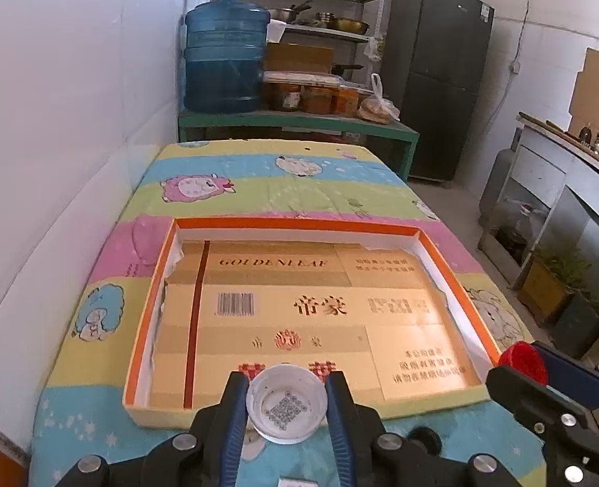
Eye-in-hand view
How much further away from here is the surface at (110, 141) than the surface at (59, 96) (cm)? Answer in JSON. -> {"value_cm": 15.4}
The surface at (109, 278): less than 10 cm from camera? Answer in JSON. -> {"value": false}
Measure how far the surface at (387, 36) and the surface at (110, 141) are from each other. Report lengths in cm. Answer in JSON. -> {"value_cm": 214.4}
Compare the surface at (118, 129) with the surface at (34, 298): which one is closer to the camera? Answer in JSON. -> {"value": "surface at (34, 298)"}
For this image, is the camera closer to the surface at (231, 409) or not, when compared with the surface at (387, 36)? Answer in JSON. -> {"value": true}
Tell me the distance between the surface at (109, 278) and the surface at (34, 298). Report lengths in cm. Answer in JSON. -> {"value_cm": 10.0}
